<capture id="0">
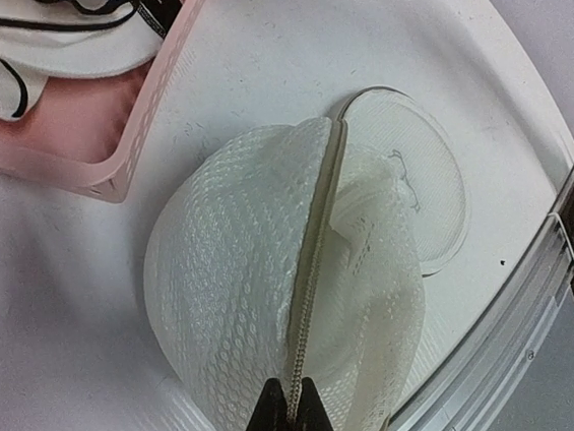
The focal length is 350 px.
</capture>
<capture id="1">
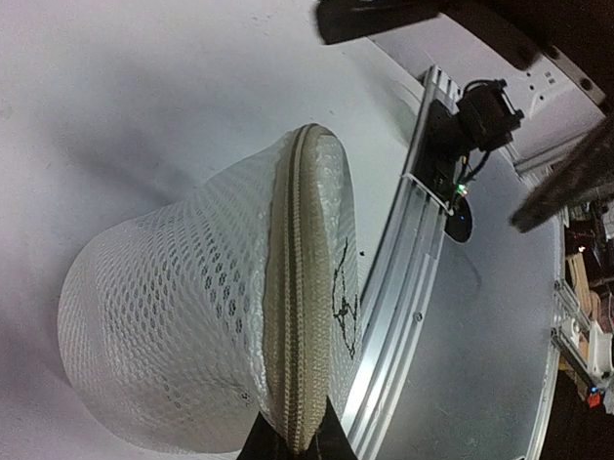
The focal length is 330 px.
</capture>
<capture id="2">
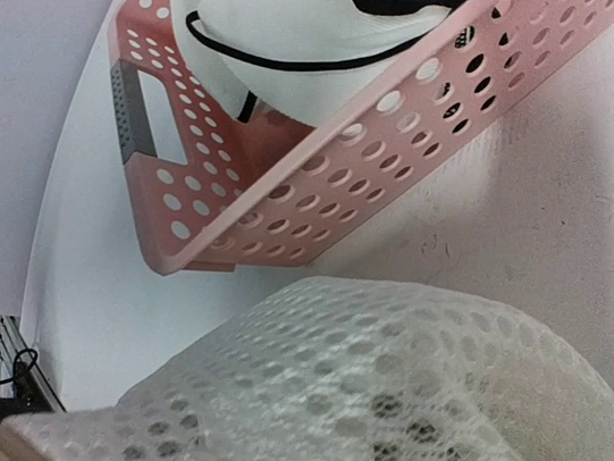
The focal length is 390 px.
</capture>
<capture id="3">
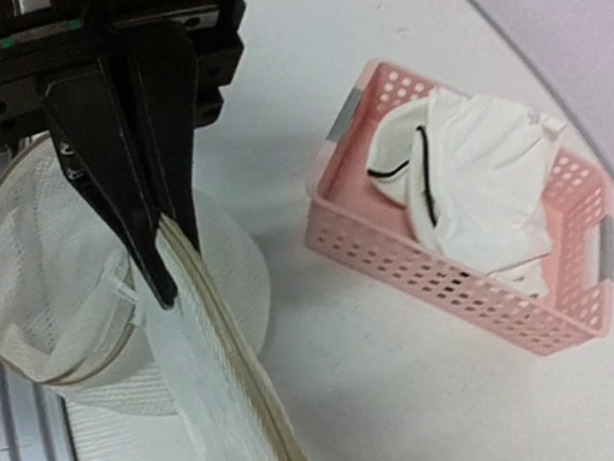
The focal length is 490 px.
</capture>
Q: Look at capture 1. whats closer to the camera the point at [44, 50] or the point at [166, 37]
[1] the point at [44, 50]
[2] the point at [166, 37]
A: [1]
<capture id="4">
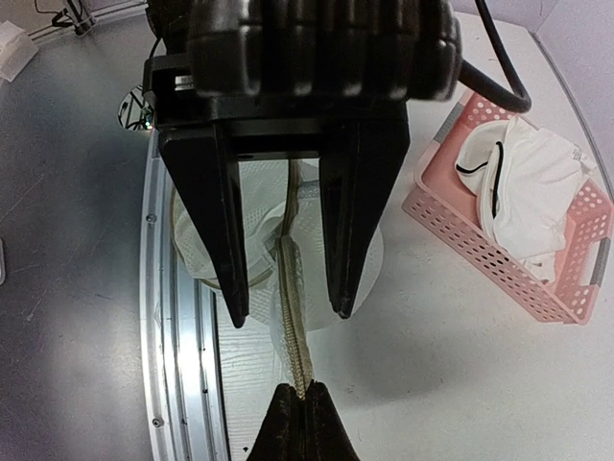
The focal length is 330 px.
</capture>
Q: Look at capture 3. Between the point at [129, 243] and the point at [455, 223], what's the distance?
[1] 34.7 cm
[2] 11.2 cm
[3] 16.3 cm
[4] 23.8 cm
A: [1]
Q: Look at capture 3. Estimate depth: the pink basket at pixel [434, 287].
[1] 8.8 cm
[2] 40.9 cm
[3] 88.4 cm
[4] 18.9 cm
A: [2]
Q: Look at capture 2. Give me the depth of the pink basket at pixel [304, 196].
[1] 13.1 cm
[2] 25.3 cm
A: [1]
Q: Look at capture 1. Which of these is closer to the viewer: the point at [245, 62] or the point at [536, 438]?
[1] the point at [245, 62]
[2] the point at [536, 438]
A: [1]
